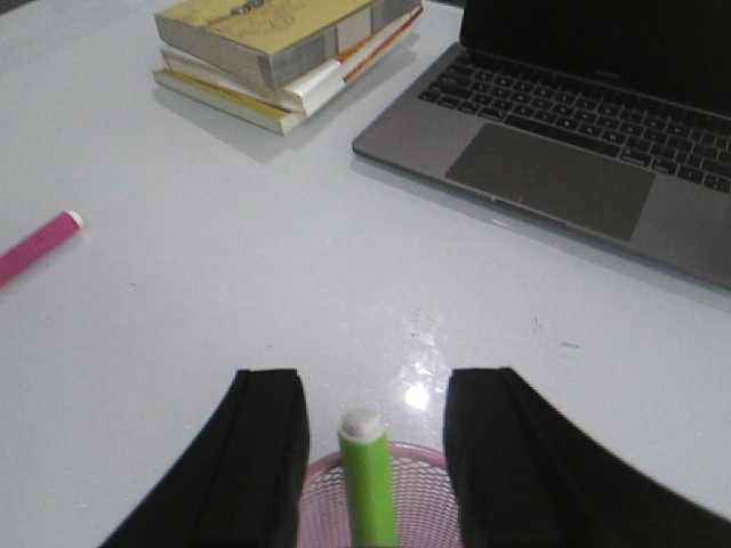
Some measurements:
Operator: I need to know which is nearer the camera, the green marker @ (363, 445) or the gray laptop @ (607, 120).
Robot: green marker
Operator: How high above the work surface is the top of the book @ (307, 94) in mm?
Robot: 43
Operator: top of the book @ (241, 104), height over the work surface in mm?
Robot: 25
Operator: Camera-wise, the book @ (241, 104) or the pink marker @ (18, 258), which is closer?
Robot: pink marker
